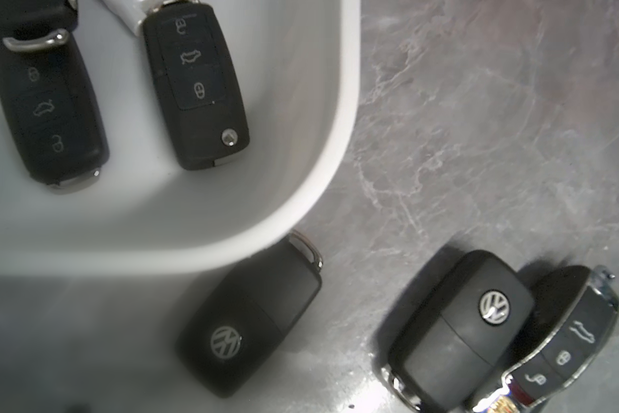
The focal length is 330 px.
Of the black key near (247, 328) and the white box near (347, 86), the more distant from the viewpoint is the black key.
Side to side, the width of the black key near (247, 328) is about 3.4 cm.
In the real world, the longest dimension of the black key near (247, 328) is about 7.2 cm.
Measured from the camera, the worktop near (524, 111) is 16.4 cm away.
